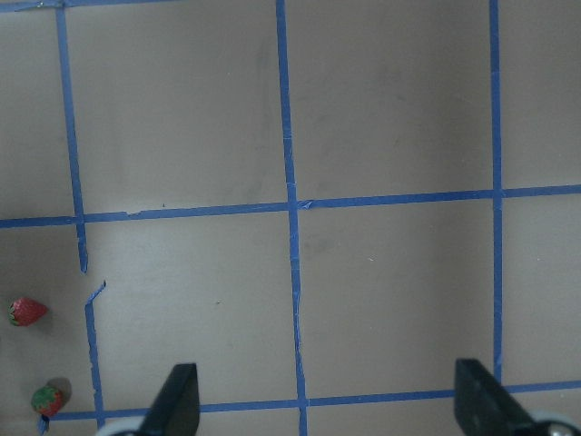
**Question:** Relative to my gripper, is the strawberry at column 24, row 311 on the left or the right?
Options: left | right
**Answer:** left

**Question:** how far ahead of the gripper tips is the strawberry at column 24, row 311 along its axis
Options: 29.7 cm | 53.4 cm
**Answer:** 29.7 cm

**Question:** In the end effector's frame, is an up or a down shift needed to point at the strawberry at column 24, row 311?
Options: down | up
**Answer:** down

